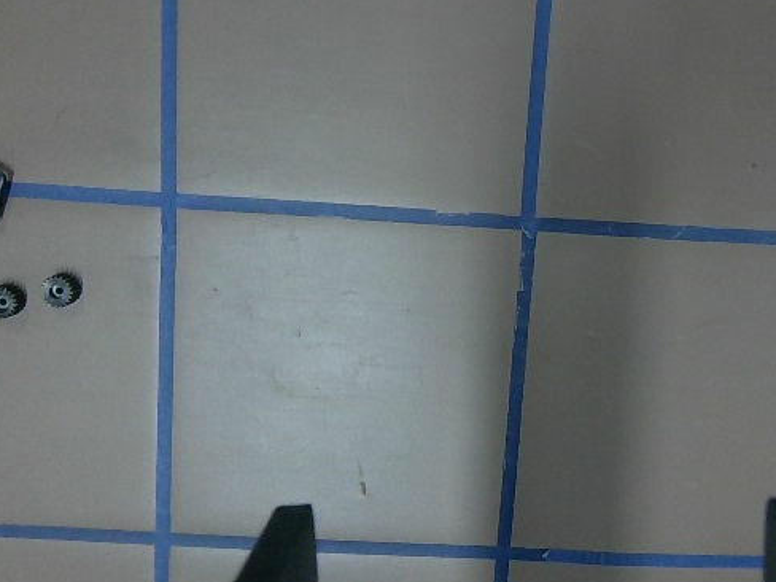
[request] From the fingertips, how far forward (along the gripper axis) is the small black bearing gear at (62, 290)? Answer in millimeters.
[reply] 329 mm
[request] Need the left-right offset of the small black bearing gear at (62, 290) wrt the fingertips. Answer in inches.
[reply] left by 11.5 in
